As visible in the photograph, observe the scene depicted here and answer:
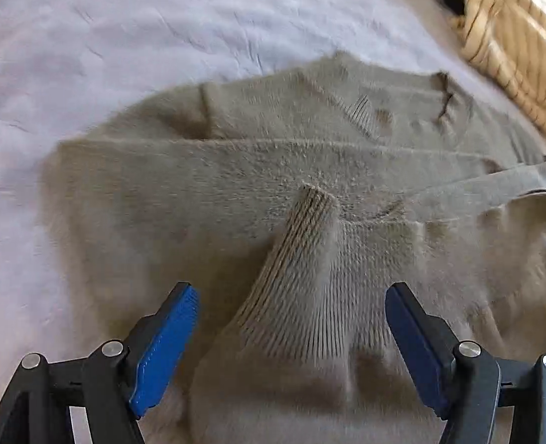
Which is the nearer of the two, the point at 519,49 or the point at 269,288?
the point at 269,288

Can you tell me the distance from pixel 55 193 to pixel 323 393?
0.182 meters

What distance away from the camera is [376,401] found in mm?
150

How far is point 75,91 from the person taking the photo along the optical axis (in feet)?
0.531

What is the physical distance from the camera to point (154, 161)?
16.0 centimetres

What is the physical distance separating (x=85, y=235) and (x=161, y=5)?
0.200 meters

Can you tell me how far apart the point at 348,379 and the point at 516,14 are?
0.479m

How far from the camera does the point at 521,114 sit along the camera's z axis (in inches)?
11.79

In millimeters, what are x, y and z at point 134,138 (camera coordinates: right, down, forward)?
(-81, -47, 161)

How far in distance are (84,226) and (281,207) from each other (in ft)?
0.359

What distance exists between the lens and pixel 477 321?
0.595ft

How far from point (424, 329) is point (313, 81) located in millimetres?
183

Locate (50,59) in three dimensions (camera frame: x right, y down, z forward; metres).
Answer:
(-0.169, -0.116, 0.160)

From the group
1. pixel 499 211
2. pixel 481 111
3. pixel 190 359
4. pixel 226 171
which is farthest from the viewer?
pixel 481 111

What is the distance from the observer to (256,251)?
0.536 ft

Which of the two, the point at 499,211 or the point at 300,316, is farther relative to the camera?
the point at 499,211

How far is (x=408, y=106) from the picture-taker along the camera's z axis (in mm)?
229

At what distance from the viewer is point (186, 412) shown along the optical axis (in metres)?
0.131

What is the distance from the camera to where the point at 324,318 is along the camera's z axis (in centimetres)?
15.4

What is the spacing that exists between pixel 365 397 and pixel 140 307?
13.1 cm

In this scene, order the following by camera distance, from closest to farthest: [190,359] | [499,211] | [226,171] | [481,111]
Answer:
[190,359] → [226,171] → [499,211] → [481,111]

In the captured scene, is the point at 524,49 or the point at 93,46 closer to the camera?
the point at 93,46

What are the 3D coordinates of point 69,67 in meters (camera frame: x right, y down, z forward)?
(-0.148, -0.107, 0.164)
